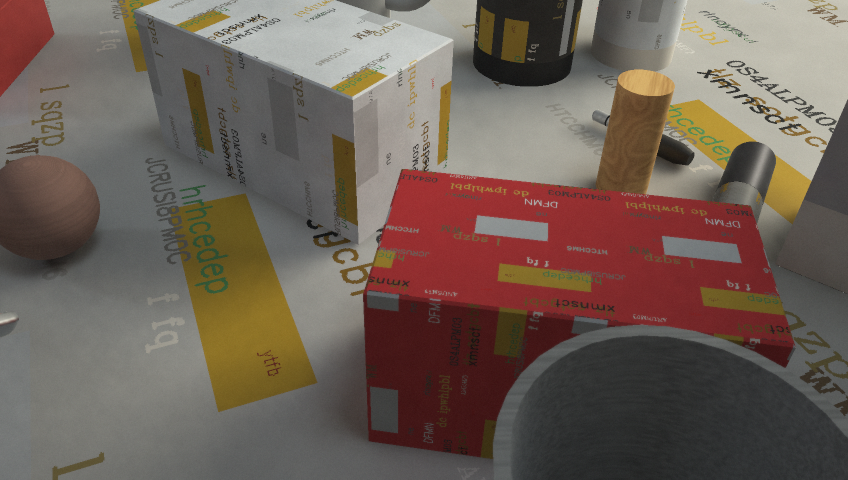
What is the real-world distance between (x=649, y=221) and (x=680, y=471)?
0.274ft

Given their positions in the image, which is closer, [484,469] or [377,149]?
[484,469]

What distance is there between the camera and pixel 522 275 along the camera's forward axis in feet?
0.683

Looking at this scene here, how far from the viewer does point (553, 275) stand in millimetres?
208

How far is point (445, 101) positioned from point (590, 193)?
0.115 meters

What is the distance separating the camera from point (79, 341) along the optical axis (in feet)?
0.908

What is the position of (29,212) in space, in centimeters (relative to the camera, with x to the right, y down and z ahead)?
(-15.1, -1.1, 28.3)

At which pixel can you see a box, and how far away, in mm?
(301, 100), 295 mm

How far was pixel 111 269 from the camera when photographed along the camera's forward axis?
0.307 m

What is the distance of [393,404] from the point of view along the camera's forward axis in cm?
23.1

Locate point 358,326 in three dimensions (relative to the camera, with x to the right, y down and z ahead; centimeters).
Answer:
(-2.5, 3.3, 28.6)

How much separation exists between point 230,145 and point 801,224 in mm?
251

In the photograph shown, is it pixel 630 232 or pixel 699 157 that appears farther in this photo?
pixel 699 157

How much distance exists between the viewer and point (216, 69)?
0.319 m

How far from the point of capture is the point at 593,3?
1.768 feet

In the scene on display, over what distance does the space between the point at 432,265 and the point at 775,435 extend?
97mm

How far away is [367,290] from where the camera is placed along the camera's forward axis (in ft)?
0.662

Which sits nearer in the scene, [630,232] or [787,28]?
[630,232]
